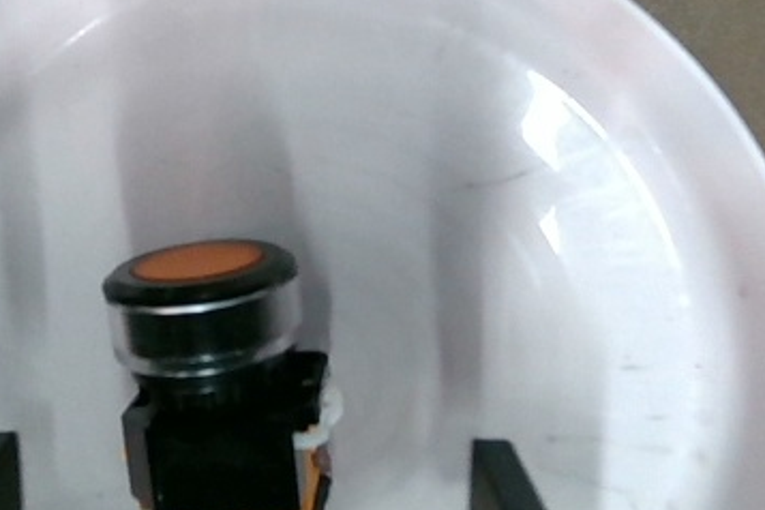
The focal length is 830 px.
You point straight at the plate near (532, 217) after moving 5.3cm to the right and 5.0cm up.
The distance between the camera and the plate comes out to 15.8cm.
